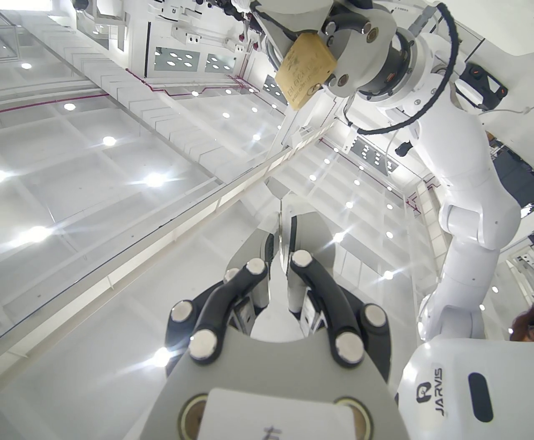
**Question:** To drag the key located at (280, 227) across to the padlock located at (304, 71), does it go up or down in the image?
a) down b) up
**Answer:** b) up

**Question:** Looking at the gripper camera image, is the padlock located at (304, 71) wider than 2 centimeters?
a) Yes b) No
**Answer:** a) Yes

